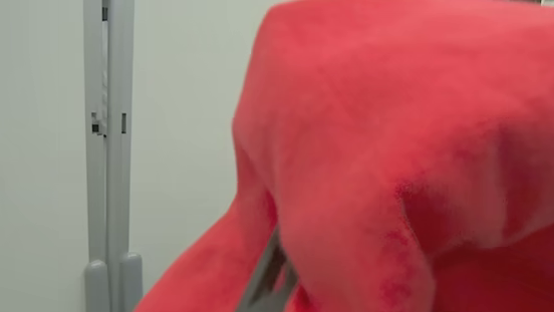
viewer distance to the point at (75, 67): 31.6 inches
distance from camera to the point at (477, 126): 2.8 inches
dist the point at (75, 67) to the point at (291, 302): 31.7 inches
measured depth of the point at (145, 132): 35.7 inches
